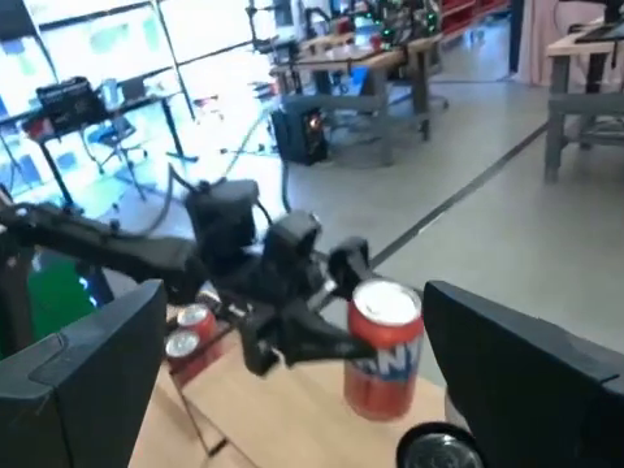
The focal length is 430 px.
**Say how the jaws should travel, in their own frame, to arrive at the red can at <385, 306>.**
89 millimetres right, 127 millimetres down and 213 millimetres forward

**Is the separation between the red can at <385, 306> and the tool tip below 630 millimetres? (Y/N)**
Y

